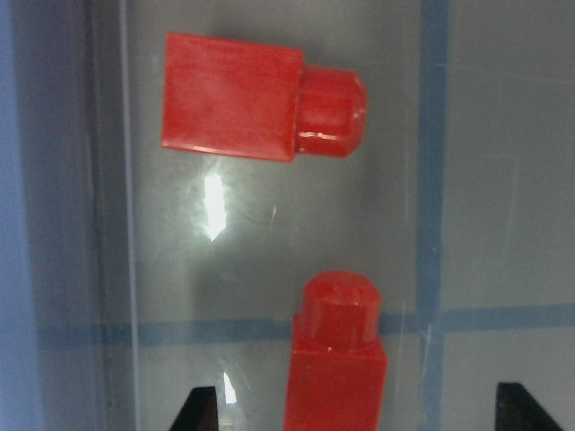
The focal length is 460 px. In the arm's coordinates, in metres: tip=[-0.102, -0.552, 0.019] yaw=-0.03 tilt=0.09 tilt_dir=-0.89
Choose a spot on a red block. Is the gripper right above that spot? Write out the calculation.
Red block: at (332, 381)
Spot straight below the gripper: (353, 394)
Gap right in the picture ≈ -0.008 m
Gap up in the picture ≈ 0.012 m
Picture right, in the arm's axes = (cos(yaw), sin(yaw)) = (cos(-0.03), sin(-0.03)) = (1.000, -0.030)
Picture up, in the arm's axes = (-sin(yaw), cos(yaw)) = (0.030, 1.000)
Move = gap right × picture right + gap up × picture up = -0.008 × (1.000, -0.030) + 0.012 × (0.030, 1.000) = (-0.008, 0.012) m
Target = tip + move = (-0.102, -0.552) + (-0.008, 0.012) = (-0.110, -0.540) m
Length of the move = √((-0.008)² + 0.012²) = 0.014 m
Lined up (within 0.02 m)? 0.014 < 0.02, so yes
